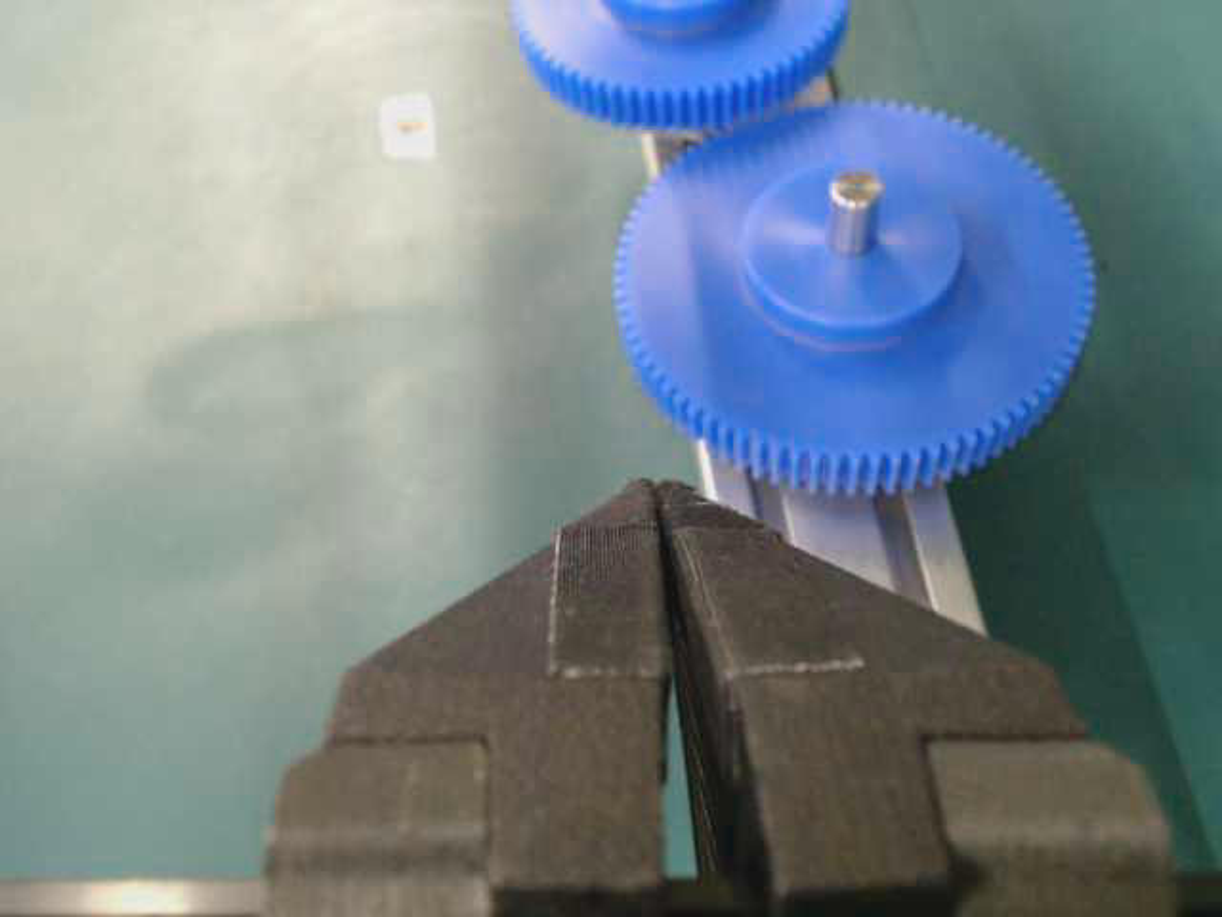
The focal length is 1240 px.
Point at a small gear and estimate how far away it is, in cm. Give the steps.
Location: (884, 367)
Edges: (617, 298), (1093, 298)
Apparent size = 1093 - 617 = 476 px
Physical size ≈ 12.2 cm
Distance = focal length × physical size / apparent size = 1240 × 12.2 / 476 = 31.8 cm
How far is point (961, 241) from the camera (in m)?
0.33
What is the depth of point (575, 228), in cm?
42.2
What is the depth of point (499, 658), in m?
0.10
